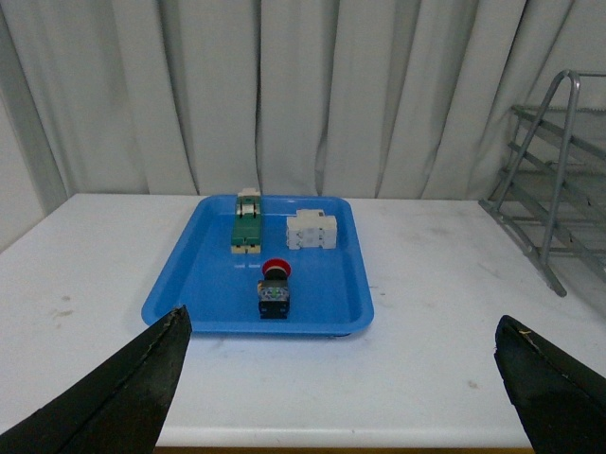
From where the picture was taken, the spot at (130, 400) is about 0.073m away.
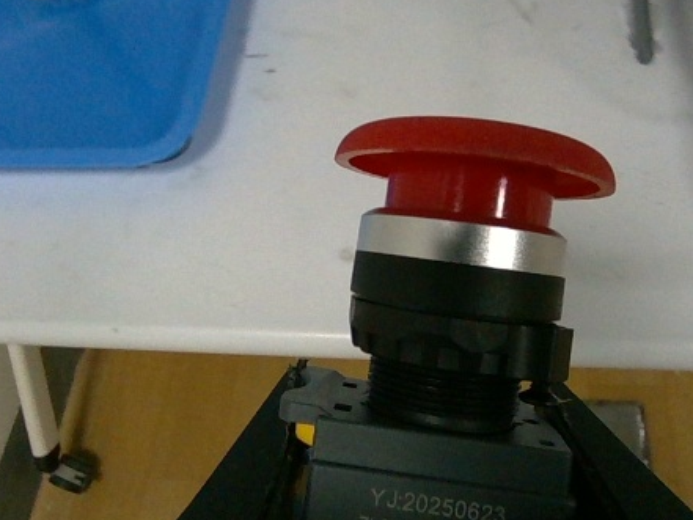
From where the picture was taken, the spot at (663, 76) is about 0.382m away.
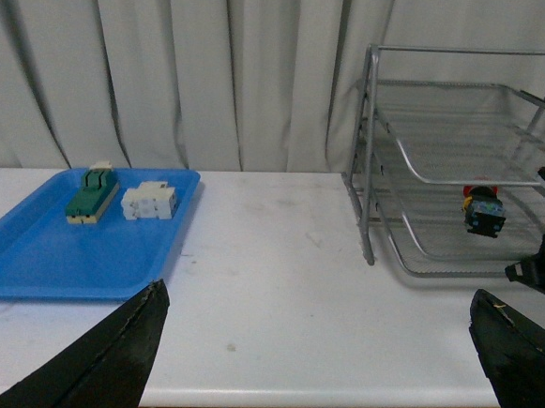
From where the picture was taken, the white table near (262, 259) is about 0.535m away.
